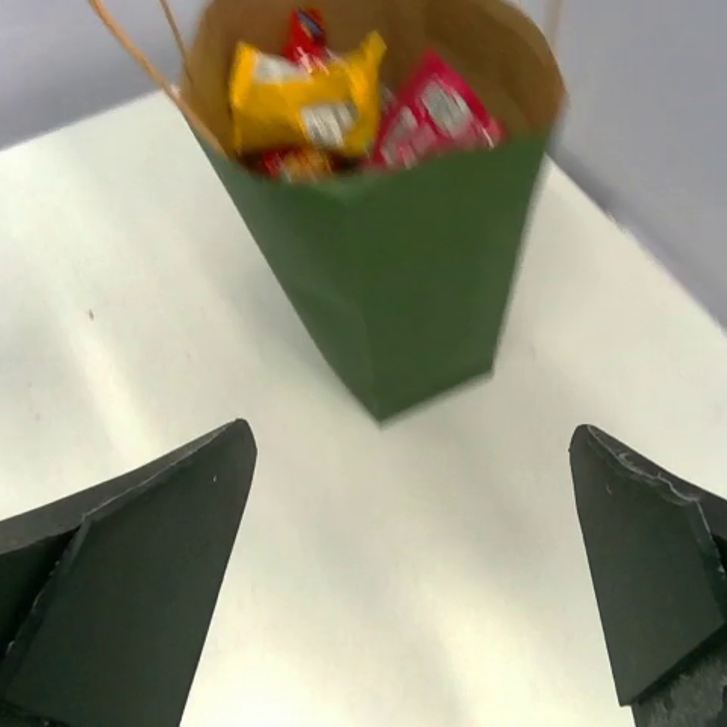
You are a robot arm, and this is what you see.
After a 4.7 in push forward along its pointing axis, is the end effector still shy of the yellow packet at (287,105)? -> Yes
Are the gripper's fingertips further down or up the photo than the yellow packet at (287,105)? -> Down
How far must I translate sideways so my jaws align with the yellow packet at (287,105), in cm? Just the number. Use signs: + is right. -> -8.3
